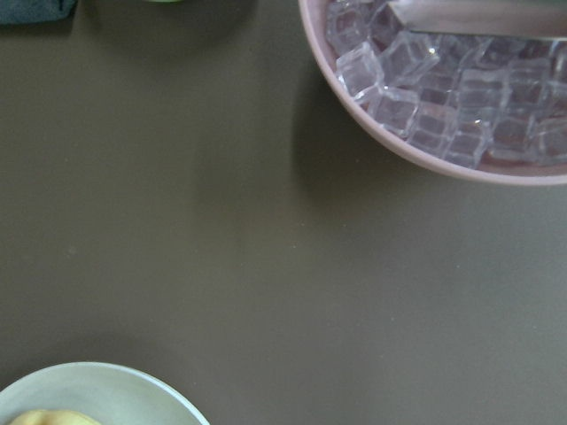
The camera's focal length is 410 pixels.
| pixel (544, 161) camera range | 22 cm |
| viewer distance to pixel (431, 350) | 28 cm |
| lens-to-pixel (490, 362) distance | 27 cm |
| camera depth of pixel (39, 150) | 32 cm |
